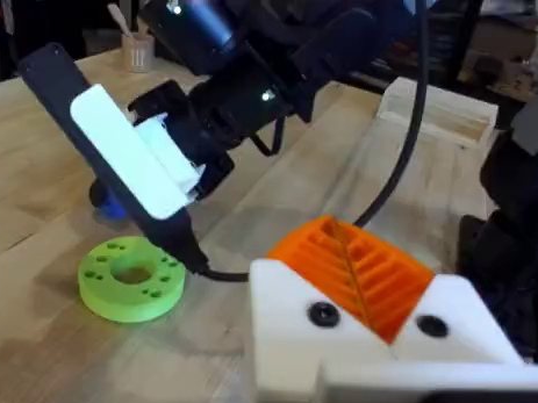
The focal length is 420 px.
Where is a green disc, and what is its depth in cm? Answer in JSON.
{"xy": [131, 274], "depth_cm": 38.1}
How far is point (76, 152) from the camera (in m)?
0.536
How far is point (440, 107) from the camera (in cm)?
75.2
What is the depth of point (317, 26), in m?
0.286
